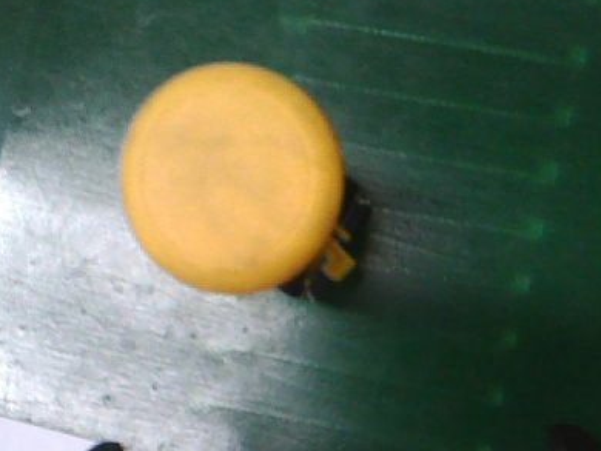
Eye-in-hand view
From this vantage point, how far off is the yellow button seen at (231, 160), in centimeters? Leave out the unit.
12.9
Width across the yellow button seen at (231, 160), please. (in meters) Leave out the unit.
0.039
